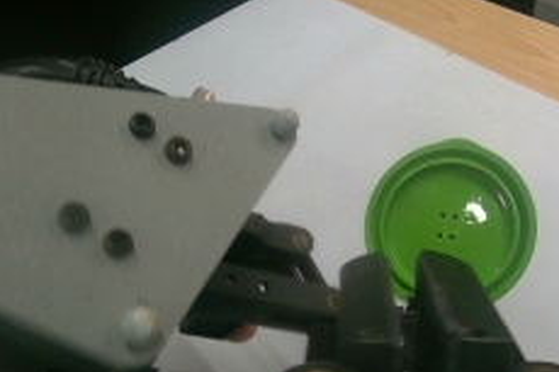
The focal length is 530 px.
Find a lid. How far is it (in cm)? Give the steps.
Pixel: (450, 203)
Edges: (368, 218), (535, 218)
Size in the image = 535 - 368 = 167 px
Actual size ≈ 3.9 cm
Depth = focal length * actual size / size in the image = 530 * 3.9 / 167 = 12.4 cm
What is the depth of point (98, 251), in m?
0.063
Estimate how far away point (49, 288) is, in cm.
6.0
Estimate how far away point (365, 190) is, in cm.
29.7
